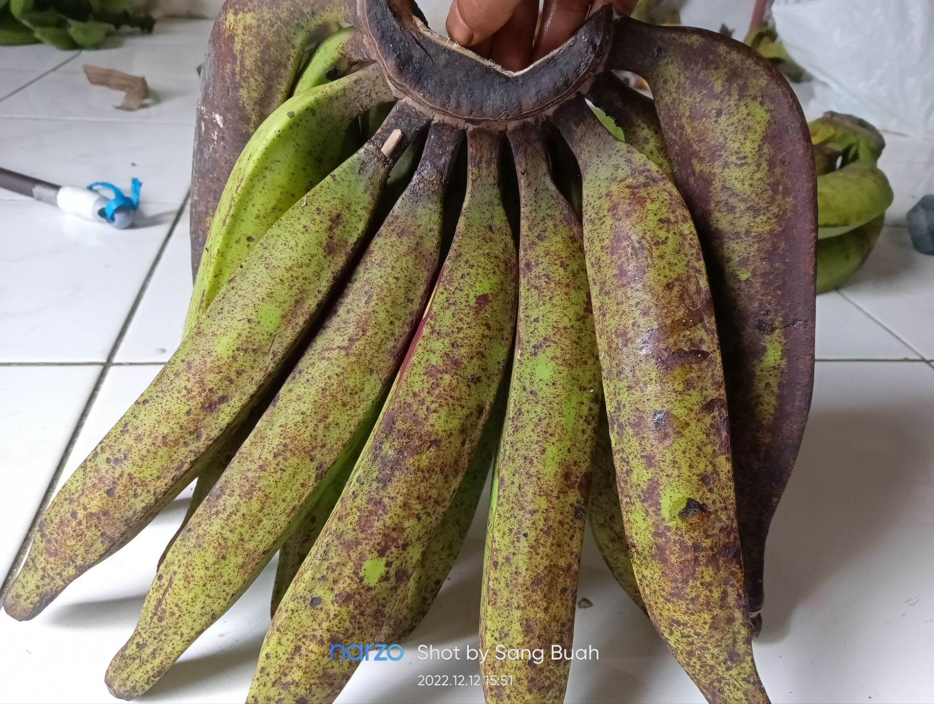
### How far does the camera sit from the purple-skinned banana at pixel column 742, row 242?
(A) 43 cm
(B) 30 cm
A

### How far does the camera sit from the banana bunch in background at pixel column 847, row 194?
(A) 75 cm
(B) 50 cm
A

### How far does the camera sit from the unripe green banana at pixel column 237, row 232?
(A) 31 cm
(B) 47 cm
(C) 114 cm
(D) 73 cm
B

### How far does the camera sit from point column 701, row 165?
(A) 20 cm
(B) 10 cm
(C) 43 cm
C

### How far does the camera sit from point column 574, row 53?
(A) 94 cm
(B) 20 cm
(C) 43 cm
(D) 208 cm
C

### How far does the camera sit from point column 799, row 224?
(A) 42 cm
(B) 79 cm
A

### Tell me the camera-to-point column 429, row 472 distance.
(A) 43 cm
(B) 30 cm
A

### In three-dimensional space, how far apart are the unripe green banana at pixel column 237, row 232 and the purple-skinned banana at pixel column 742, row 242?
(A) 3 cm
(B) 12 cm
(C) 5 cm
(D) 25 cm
D

